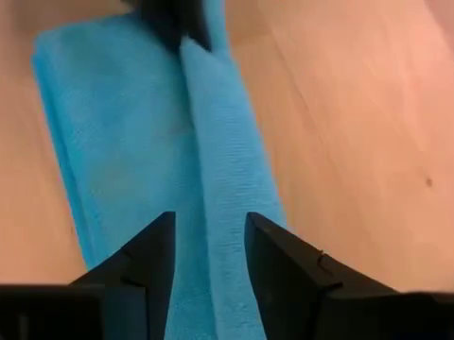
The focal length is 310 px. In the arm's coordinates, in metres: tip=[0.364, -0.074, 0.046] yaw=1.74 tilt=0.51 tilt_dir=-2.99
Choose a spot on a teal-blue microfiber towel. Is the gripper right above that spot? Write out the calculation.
Teal-blue microfiber towel: pixel (154, 128)
Where the gripper would land: (203, 225)
Gap right in the image ≈ -0.026 m
Gap up in the image ≈ 0.052 m
Image right, in the arm's axes = (cos(yaw), sin(yaw)) = (cos(1.74), sin(1.74)) = (-0.168, 0.986)
Image up, in the arm's axes = (-sin(yaw), cos(yaw)) = (-0.986, -0.168)
Move = gap right × image right + gap up × image up = -0.026 × (-0.168, 0.986) + 0.052 × (-0.986, -0.168) = (-0.047, -0.034) m
Goal = tip + move = (0.364, -0.074) + (-0.047, -0.034) = (0.317, -0.108) m
Distance to move = √((-0.047)² + (-0.034)²) = 0.058 m
Lined up (within 0.02 m)? 0.058 ≥ 0.02, so no
